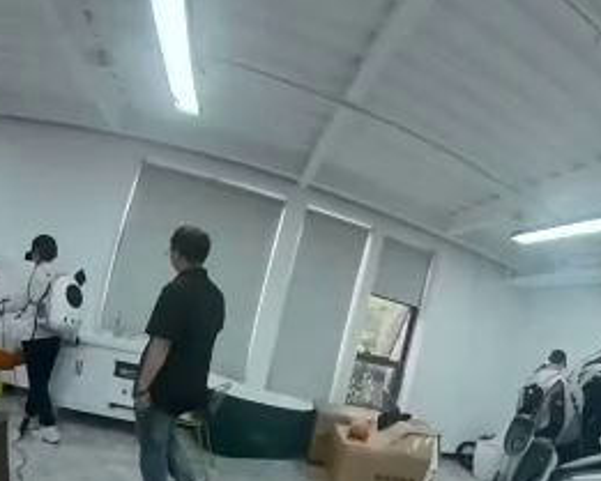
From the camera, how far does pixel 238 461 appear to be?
272.2 cm

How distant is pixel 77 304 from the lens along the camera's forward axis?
2595mm

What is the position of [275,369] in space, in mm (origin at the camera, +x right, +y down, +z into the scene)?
(-324, 1410, 3751)

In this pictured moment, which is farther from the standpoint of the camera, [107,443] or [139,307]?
[139,307]

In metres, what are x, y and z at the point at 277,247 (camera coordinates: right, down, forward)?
(-0.256, 0.074, 4.030)

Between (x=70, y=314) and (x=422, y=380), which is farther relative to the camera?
(x=422, y=380)

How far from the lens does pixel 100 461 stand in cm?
218.6

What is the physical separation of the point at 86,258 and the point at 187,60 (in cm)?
239.0

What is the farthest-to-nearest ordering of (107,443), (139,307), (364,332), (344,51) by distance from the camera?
(364,332)
(139,307)
(107,443)
(344,51)

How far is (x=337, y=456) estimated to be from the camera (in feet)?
8.178

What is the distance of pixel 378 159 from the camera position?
3.451 m

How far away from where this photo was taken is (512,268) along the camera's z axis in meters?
4.156

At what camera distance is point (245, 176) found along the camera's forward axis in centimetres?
410.9

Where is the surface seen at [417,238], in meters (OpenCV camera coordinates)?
(1.455, -0.074, 4.289)

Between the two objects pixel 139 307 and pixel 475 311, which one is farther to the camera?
pixel 475 311

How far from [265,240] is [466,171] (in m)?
2.222

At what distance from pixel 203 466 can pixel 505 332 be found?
4.099 metres

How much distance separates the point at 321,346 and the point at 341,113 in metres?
2.505

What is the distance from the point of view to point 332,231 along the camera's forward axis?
13.710ft

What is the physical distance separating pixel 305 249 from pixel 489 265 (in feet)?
8.195

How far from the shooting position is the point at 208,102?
3.250m

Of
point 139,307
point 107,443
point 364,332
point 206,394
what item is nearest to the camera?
point 206,394

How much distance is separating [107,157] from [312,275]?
8.433 ft
